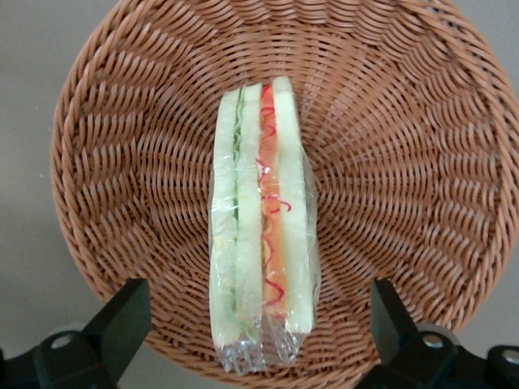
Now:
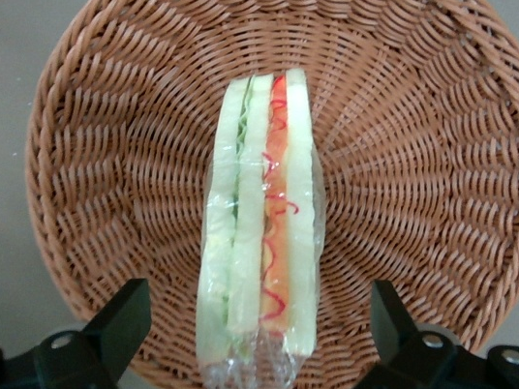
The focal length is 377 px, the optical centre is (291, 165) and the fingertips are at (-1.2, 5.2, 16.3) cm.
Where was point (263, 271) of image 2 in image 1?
[264, 265]
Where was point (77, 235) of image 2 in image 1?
[104, 243]
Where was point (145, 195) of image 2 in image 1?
[160, 202]
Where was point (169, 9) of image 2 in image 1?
[162, 34]
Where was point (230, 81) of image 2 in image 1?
[224, 93]
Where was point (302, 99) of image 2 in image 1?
[288, 105]
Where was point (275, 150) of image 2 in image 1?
[267, 155]
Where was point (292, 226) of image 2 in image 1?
[286, 223]
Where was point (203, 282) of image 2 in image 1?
[213, 277]
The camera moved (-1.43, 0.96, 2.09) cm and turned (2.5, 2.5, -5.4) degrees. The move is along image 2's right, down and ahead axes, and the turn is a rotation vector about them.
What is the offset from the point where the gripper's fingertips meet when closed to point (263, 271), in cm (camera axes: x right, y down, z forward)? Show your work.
Same point in image 1: (264, 265)
Lens distortion: small
Without the rotation = (264, 265) rotated by (-2.5, -2.5, 5.4) degrees = (237, 279)
Parallax in x = 237 - 263 = -26 px
Pixels from centre = 237 - 291 = -54 px
Depth = (focal length × move right - pixels from centre × move ahead) / parallax = (377 × (-1.43) - (-54) × 2.09) / (-26) = (-539.11 - (-112.86)) / (-26) = -426.25 / (-26) = 16.4 cm
Right of the camera = (x - centre x) × depth / focal length = (263 - 291) × 16.4 / 377 = -1.2 cm
Down from the camera = (y - centre y) × depth / focal length = (271 - 165) × 16.4 / 377 = 4.6 cm
Offset = (right, down, depth) - fingertips = (-1.2, 4.6, 16.4) - (-1.2, 5.2, 16.3) = (0.0, -0.6, 0.1) cm
Between the fingers? yes
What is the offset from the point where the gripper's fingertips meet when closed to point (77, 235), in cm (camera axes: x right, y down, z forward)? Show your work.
Same point in image 1: (104, 243)
Lens distortion: small
Without the rotation = (104, 243) rotated by (-2.5, -2.5, 5.4) degrees = (74, 243)
Parallax in y = 243 - 235 = 8 px, too small to triangulate
Depth ≈ 23.1 cm
Right of the camera = (x - centre x) × depth / focal length = (77 - 291) × 23.1 / 377 = -13.1 cm
Down from the camera = (y - centre y) × depth / focal length = (235 - 165) × 23.1 / 377 = 4.3 cm
Offset = (right, down, depth) - fingertips = (-13.1, 4.3, 23.1) - (-1.2, 5.2, 16.3) = (-11.9, -0.9, 6.8) cm
Between the fingers? no
